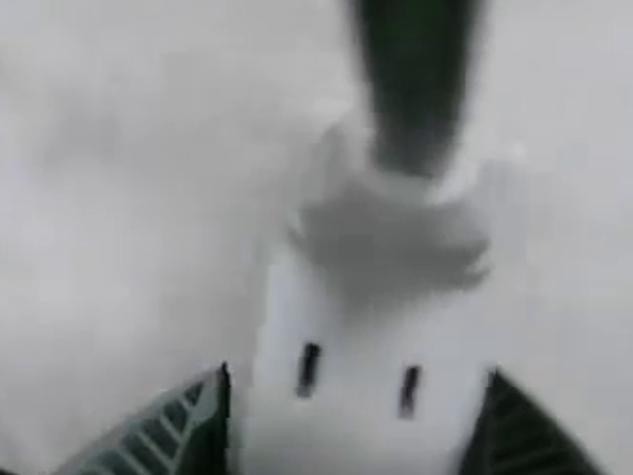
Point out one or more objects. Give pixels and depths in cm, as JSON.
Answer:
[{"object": "white socket", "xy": [370, 445], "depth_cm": 11.1}]

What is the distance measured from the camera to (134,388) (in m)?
0.13

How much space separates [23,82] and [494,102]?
0.06 meters

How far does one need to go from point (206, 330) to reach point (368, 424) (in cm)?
2.9

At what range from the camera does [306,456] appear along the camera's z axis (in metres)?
0.11

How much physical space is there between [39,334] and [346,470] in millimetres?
50

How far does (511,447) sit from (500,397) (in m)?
0.01

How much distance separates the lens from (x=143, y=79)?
11.4 cm

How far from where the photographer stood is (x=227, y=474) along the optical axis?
0.384 ft

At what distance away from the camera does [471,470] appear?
0.11 metres

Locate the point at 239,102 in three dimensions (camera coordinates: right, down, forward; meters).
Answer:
(-0.010, -0.018, 0.115)

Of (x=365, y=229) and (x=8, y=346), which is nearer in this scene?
(x=365, y=229)

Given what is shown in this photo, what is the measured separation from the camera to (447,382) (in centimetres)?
11.0

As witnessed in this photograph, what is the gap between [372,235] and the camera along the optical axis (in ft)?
0.35

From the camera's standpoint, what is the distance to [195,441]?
0.349ft

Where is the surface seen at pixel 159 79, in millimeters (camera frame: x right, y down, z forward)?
(-21, -21, 114)
